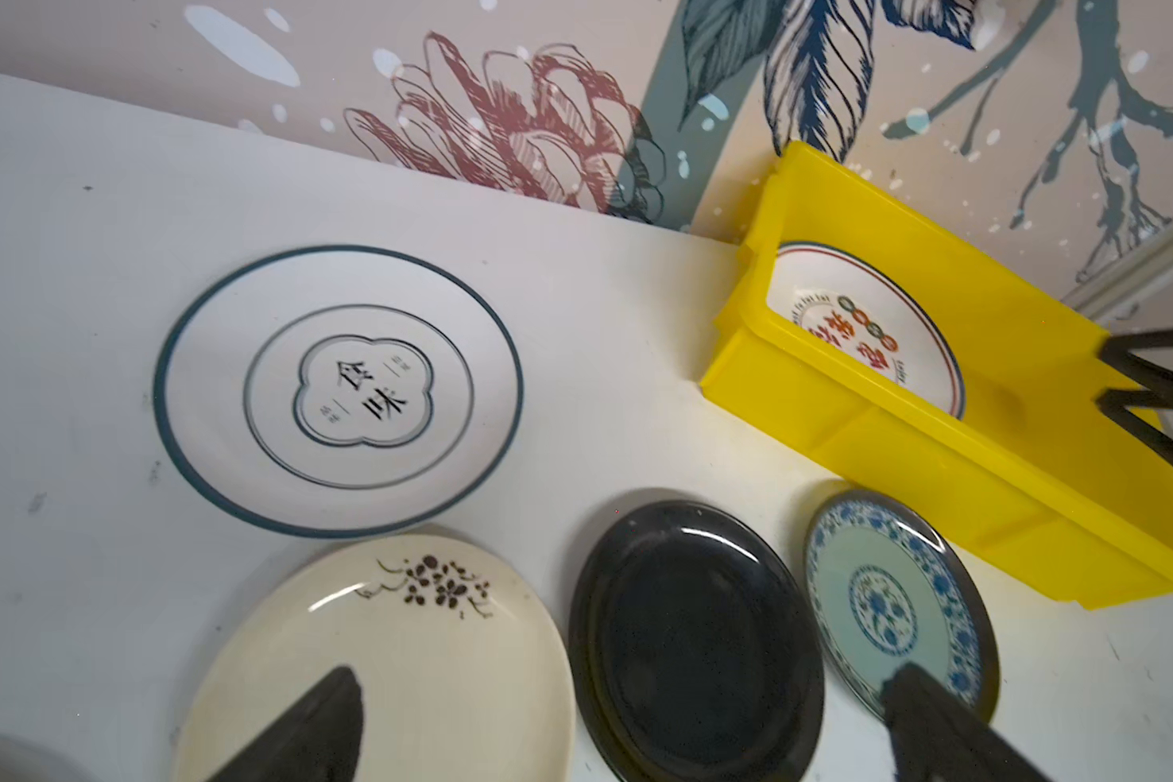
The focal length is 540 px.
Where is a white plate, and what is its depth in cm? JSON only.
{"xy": [463, 676], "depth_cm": 25.2}
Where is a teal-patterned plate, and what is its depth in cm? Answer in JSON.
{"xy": [892, 593], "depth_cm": 36.8}
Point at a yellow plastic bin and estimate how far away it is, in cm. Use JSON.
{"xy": [1031, 481], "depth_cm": 33.6}
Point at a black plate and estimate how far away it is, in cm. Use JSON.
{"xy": [691, 626], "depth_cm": 30.4}
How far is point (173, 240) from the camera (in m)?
0.320
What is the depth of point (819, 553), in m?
0.362
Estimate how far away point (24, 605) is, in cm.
21.3
